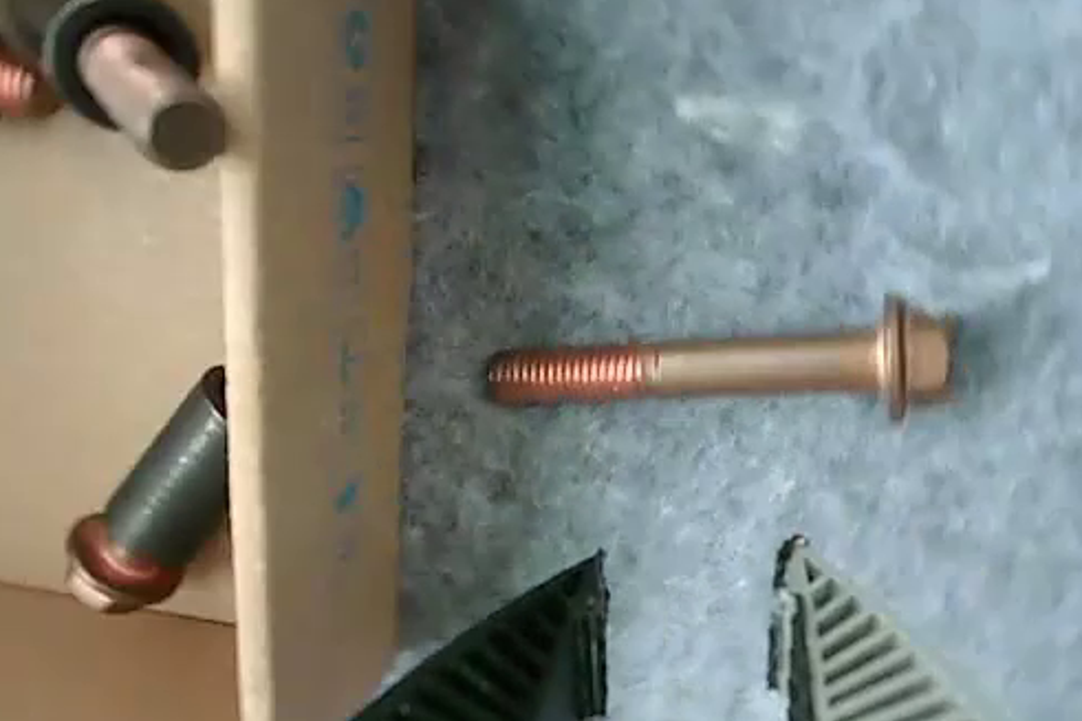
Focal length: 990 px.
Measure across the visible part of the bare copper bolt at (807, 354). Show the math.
True span ≈ 6.2 cm
Opposite edges: (574, 346), (951, 359)
Apparent span = √((951 − 574)² + (359 − 346)²) = 377 px
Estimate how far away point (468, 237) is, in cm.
16.6
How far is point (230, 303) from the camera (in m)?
0.120
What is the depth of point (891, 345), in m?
0.148
